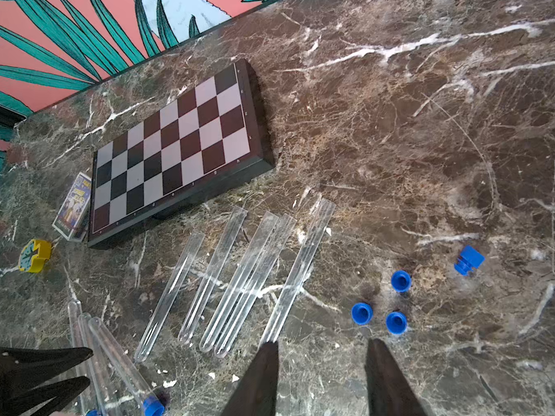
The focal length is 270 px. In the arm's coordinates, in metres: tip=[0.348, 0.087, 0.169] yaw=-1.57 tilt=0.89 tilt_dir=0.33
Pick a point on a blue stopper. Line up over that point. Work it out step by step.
Blue stopper: pixel (361, 310)
Going straight down, the gripper lands at: (385, 329)
Gap right in the image ≈ -0.020 m
Gap up in the image ≈ 0.013 m
Image right, in the arm's axes = (cos(yaw), sin(yaw)) = (cos(-1.57), sin(-1.57)) = (0.001, -1.000)
Image up, in the arm's axes = (-sin(yaw), cos(yaw)) = (1.000, 0.001)
Move = gap right × image right + gap up × image up = -0.020 × (0.001, -1.000) + 0.013 × (1.000, 0.001) = (0.013, 0.020) m
Target = tip + move = (0.348, 0.087) + (0.013, 0.020) = (0.361, 0.107) m
Distance to move = √(0.013² + 0.020²) = 0.024 m
Lined up before moving (within 0.02 m)? 0.024 ≥ 0.02, so no
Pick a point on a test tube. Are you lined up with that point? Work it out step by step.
Test tube: pixel (181, 269)
Going straight down, the gripper lands at: (385, 329)
Gap right in the image ≈ -0.241 m
Gap up in the image ≈ 0.054 m
Image right, in the arm's axes = (cos(yaw), sin(yaw)) = (cos(-1.57), sin(-1.57)) = (0.001, -1.000)
Image up, in the arm's axes = (-sin(yaw), cos(yaw)) = (1.000, 0.001)
Move = gap right × image right + gap up × image up = -0.241 × (0.001, -1.000) + 0.054 × (1.000, 0.001) = (0.054, 0.241) m
Target = tip + move = (0.348, 0.087) + (0.054, 0.241) = (0.402, 0.328) m
Distance to move = √(0.054² + 0.241²) = 0.247 m
Lined up (within 0.02 m)? 0.247 ≥ 0.02, so no
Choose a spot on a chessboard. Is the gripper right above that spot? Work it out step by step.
Chessboard: pixel (197, 148)
Going straight down, the gripper lands at: (385, 329)
Gap right in the image ≈ -0.208 m
Gap up in the image ≈ 0.183 m
Image right, in the arm's axes = (cos(yaw), sin(yaw)) = (cos(-1.57), sin(-1.57)) = (0.001, -1.000)
Image up, in the arm's axes = (-sin(yaw), cos(yaw)) = (1.000, 0.001)
Move = gap right × image right + gap up × image up = -0.208 × (0.001, -1.000) + 0.183 × (1.000, 0.001) = (0.183, 0.208) m
Target = tip + move = (0.348, 0.087) + (0.183, 0.208) = (0.531, 0.295) m
Distance to move = √(0.183² + 0.208²) = 0.277 m
Lined up (within 0.02 m)? 0.277 ≥ 0.02, so no
